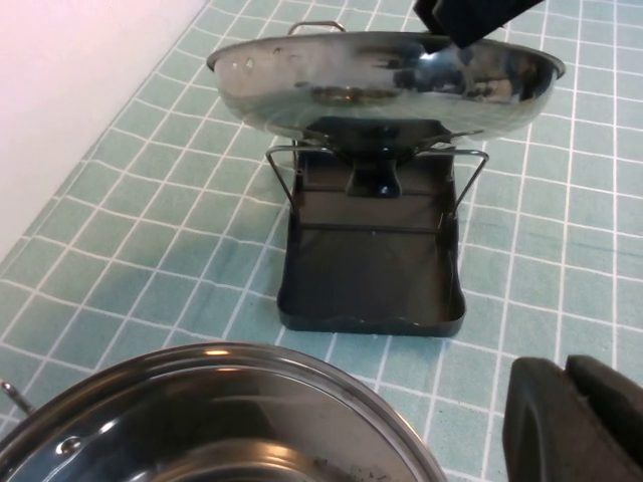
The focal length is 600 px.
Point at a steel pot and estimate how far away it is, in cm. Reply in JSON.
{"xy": [222, 412], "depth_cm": 33.5}
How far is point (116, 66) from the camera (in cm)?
60.9
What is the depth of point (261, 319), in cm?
49.5
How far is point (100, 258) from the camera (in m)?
0.545
